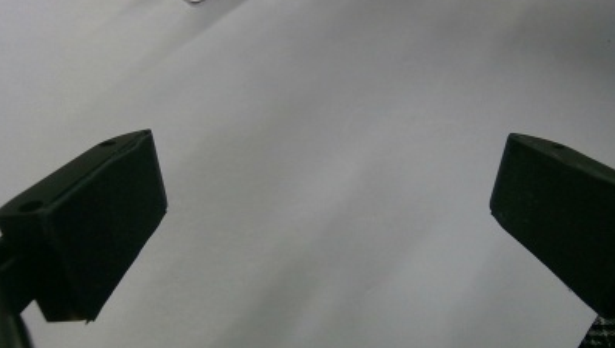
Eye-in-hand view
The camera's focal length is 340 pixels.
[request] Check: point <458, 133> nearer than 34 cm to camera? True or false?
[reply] True
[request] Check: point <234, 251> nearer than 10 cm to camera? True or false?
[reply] False
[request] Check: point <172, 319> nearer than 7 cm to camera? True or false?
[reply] False
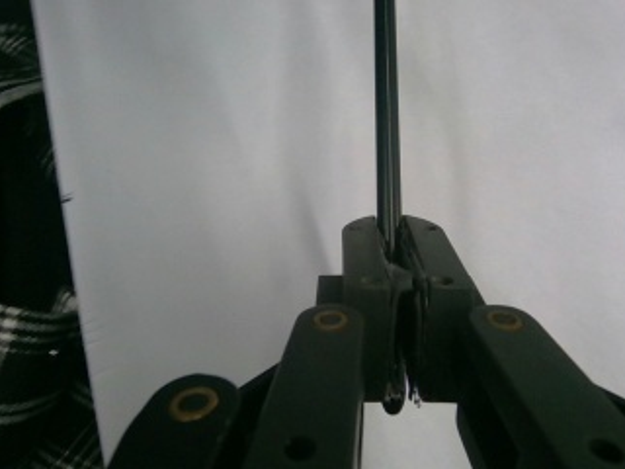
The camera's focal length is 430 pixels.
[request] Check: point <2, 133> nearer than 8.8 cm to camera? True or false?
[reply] False
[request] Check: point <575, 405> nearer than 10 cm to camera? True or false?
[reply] True
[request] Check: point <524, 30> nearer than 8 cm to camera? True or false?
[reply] False
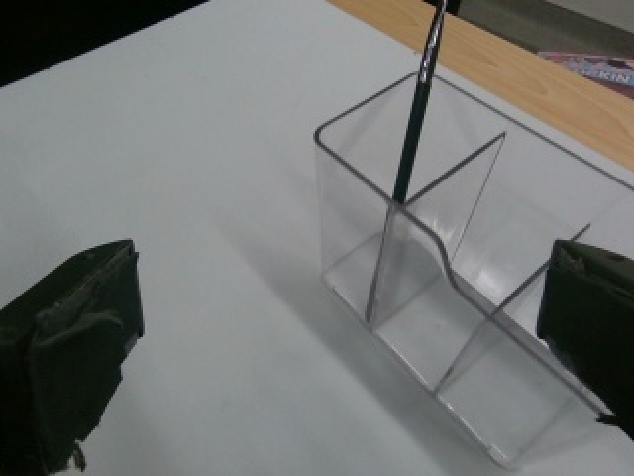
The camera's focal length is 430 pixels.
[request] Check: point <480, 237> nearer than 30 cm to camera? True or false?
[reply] True
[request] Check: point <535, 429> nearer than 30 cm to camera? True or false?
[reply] True
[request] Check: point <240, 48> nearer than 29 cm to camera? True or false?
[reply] False
